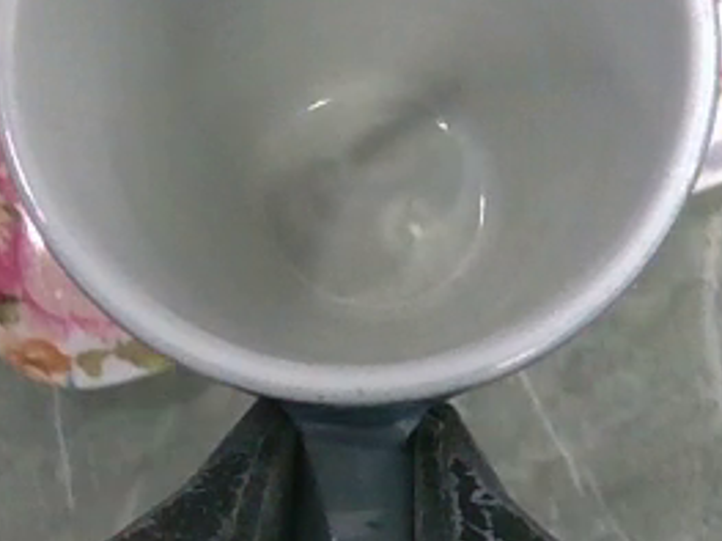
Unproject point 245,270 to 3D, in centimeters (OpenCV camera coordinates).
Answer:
(-1.5, 0.0, 15.9)

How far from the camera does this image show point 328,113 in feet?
0.554

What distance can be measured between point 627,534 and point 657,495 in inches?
0.41

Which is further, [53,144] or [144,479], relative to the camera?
[144,479]

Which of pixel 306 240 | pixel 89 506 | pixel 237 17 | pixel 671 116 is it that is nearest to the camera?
pixel 671 116

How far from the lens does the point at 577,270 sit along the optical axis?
11.5 centimetres

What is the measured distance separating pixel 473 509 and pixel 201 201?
0.066 metres

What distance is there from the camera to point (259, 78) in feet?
0.522

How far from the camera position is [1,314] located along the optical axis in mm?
240

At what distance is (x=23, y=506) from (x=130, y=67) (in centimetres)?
14.2

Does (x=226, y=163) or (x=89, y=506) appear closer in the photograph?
(x=226, y=163)

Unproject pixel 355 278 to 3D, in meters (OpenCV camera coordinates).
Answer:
(-0.001, 0.001, 0.173)

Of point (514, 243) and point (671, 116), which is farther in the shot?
point (514, 243)

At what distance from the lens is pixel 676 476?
0.252 metres

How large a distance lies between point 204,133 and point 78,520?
12.3 centimetres

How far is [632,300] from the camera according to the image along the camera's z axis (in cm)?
25.8

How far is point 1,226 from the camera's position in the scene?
251 millimetres

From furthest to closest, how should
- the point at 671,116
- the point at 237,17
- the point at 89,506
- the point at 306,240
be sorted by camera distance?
1. the point at 89,506
2. the point at 306,240
3. the point at 237,17
4. the point at 671,116

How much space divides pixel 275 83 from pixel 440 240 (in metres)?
0.032

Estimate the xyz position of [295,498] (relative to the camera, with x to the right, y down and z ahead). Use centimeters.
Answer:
(-0.7, 2.3, 12.0)

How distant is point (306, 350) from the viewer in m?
0.122

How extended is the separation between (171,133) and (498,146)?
0.045 metres

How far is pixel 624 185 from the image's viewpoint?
0.390 feet
